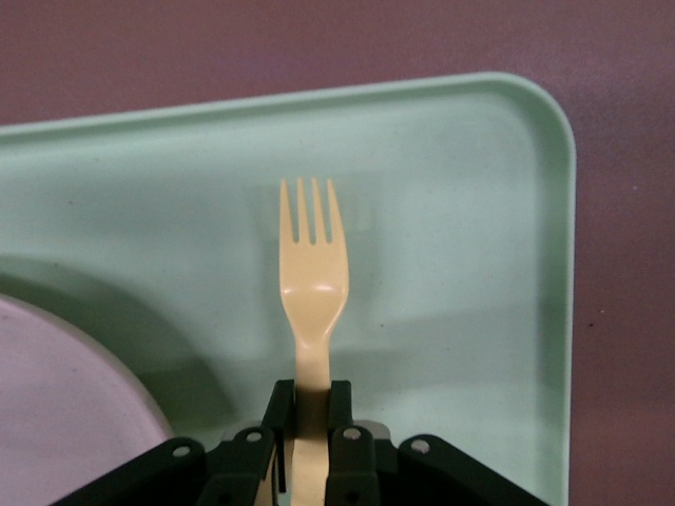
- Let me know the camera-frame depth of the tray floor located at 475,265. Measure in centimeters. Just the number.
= 17.2
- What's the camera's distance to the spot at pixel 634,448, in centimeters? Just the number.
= 19.7
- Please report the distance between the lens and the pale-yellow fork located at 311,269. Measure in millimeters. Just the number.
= 151
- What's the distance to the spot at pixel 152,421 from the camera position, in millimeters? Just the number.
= 170
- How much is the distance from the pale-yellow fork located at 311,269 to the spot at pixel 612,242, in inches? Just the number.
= 5.1
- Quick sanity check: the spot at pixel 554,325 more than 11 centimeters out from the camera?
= Yes.
